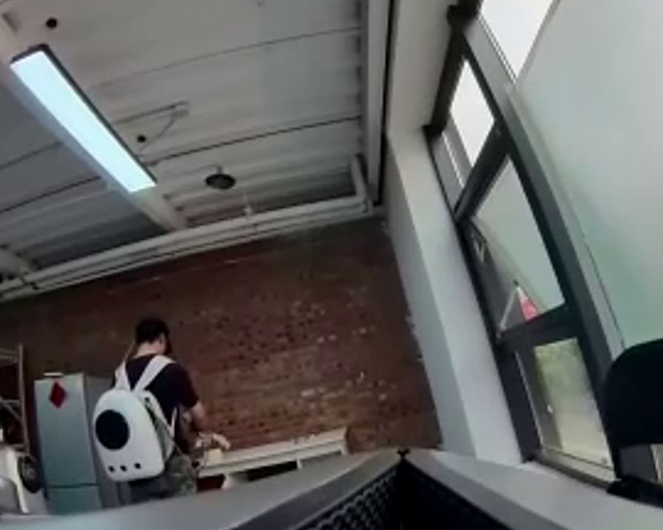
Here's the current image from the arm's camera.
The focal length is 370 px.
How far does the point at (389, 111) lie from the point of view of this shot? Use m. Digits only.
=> 2.169
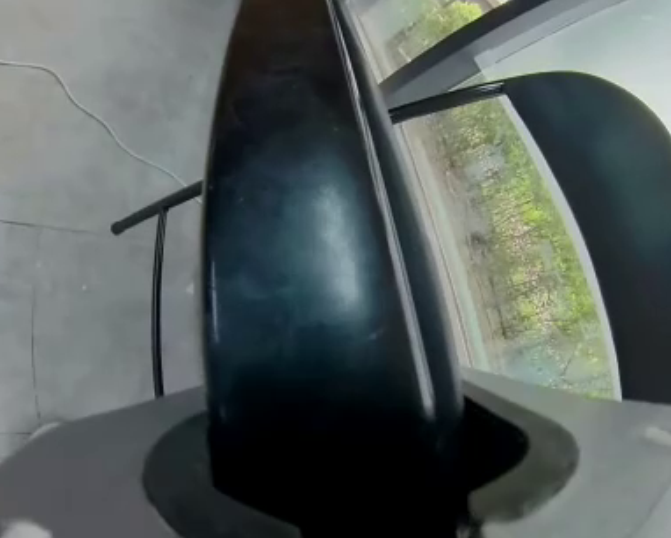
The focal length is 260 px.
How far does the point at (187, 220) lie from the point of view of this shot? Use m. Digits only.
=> 0.653
